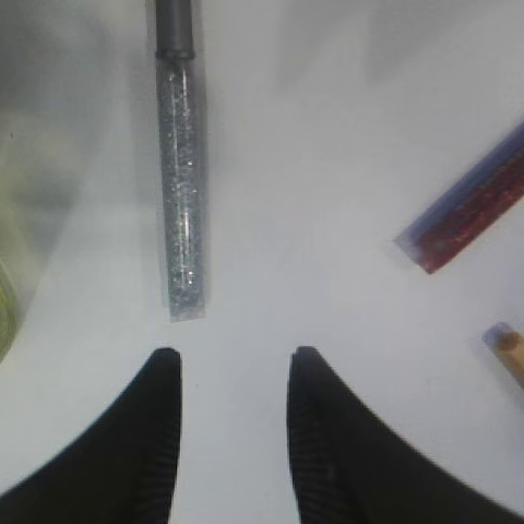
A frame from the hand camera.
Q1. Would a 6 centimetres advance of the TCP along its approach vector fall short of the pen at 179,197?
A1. Yes.

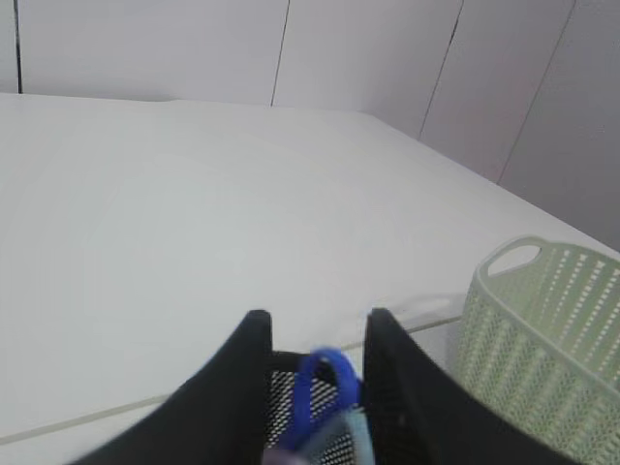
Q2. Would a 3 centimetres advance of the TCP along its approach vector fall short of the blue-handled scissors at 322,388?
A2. Yes.

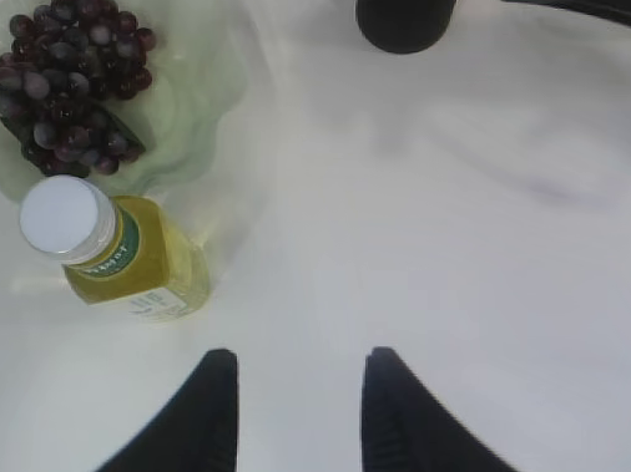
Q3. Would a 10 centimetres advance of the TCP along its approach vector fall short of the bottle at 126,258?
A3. Yes.

